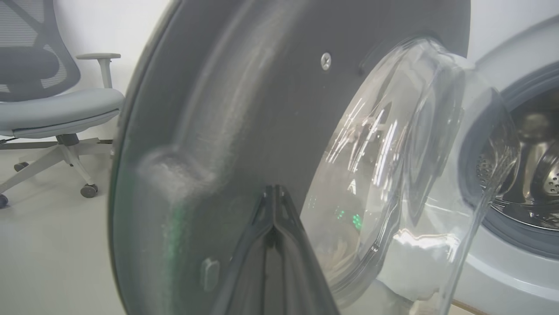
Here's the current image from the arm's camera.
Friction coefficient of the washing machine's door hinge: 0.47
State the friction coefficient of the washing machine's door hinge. The door hinge's friction coefficient is 0.47.
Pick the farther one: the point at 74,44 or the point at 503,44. point at 74,44
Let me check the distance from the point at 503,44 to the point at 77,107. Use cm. 133.1
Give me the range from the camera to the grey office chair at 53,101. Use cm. 83.6
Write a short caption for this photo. A robot gripper reaches toward the open glass door of a front-loading washing machine.
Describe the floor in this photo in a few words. Smooth, pale grey floor
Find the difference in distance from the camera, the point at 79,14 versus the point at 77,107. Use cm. 15.9
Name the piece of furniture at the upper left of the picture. An office chair
